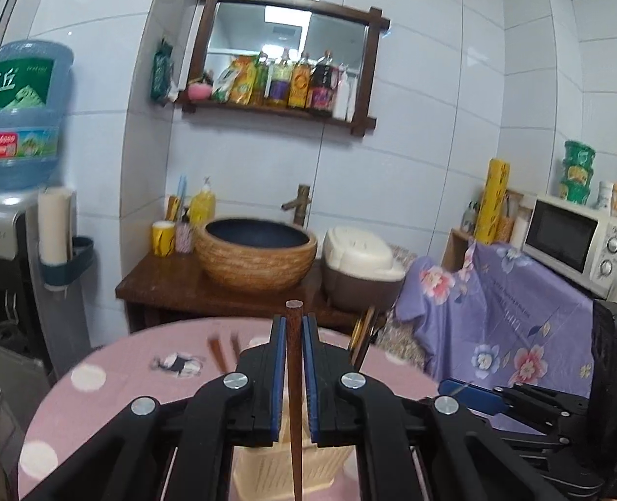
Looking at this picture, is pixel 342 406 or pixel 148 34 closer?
pixel 342 406

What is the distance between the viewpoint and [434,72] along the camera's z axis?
1056 mm

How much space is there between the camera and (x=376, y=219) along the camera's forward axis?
124.6cm

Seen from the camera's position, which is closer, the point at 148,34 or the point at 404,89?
the point at 148,34

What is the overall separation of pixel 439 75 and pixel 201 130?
1041 millimetres

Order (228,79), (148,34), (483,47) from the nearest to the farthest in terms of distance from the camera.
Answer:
1. (148,34)
2. (228,79)
3. (483,47)

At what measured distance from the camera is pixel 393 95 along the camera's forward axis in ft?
3.53

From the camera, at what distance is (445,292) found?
2.765 ft

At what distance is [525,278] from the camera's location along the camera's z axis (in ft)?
2.72

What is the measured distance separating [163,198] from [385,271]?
34.01 inches

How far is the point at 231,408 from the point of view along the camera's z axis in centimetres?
6.8

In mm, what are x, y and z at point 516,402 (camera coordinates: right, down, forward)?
(149, 107, 154)

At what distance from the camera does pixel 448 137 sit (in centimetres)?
116.6

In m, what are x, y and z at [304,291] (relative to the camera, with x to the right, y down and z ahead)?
(-0.011, 0.124, 0.906)

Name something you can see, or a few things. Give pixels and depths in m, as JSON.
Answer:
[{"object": "pink dotted table", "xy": [108, 401], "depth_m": 0.363}]

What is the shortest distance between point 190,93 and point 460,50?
120.0cm

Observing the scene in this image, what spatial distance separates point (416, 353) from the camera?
33.31 inches

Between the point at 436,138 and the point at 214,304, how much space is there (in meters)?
1.10
